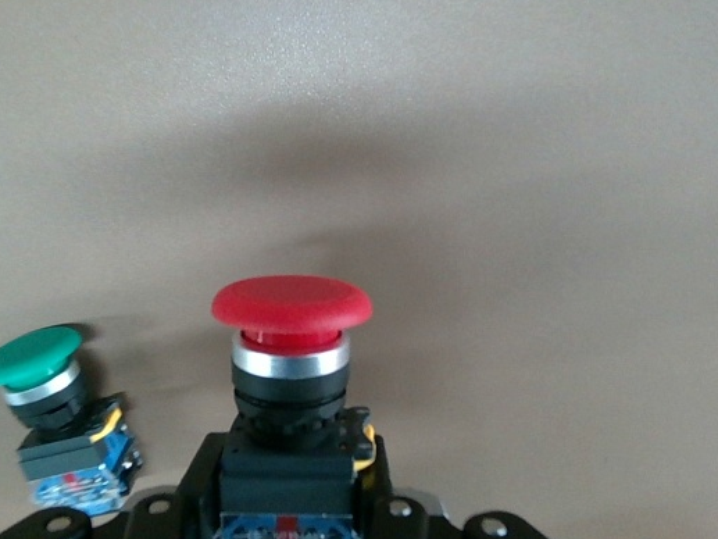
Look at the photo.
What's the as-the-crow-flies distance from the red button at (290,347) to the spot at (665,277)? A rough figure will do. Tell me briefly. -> Around 18cm.
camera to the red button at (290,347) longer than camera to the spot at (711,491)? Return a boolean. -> false
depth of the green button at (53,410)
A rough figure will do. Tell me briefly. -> 21cm from the camera.
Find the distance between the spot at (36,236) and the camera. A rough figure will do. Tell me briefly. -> The depth is 21cm.
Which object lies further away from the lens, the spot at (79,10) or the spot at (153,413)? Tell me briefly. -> The spot at (153,413) is further away.
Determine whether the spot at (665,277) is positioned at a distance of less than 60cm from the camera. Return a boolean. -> true
